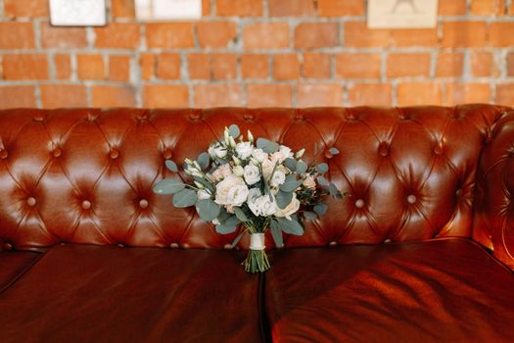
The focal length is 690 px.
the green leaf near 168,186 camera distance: 5 feet
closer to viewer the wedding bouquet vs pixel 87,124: the wedding bouquet
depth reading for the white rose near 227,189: 5 feet
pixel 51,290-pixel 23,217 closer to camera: pixel 51,290
